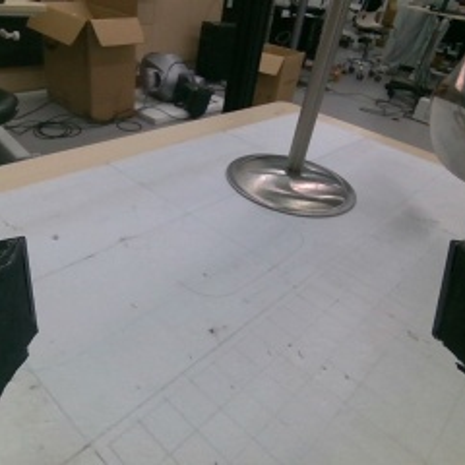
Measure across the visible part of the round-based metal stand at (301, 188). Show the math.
Real size ≈ 14.7 cm
Edges: (227, 171), (355, 201)
Size in pixels = sqrt((355 - 227)^2 + (201 - 171)^2) = 131 px
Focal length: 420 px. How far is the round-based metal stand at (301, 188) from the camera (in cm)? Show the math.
Distance = focal length * real size / size in pixels = 420 * 14.7 / 131 = 47.1 cm
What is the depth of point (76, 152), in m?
0.51
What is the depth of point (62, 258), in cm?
32.8
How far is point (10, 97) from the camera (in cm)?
121.2
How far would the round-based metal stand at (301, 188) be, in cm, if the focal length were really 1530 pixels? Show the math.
Distance = focal length * real size / size in pixels = 1530 * 14.7 / 131 = 171.7 cm
